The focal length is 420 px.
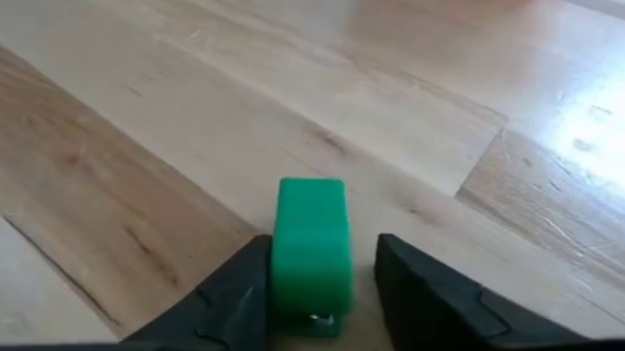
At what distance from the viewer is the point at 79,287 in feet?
0.32

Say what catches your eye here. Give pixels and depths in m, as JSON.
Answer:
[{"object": "small green block", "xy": [311, 247], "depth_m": 0.087}]

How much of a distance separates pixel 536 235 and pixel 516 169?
0.02m

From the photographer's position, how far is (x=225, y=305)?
0.07m

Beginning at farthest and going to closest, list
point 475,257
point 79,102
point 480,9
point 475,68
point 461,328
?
point 480,9
point 475,68
point 79,102
point 475,257
point 461,328

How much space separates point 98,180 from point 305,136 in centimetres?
6.3

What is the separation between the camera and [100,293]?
3.78 inches

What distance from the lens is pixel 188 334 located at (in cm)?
5.9

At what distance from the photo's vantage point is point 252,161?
125 millimetres

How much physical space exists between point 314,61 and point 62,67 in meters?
0.09

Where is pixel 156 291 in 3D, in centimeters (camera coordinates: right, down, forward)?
(-3.8, 2.8, 9.8)

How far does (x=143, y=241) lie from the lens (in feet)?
0.34

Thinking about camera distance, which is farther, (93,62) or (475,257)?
(93,62)

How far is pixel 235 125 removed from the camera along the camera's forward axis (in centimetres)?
13.4

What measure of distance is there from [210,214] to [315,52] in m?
0.08

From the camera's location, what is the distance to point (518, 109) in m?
0.15

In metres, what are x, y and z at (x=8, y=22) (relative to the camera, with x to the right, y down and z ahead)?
(-0.122, -0.061, 0.159)
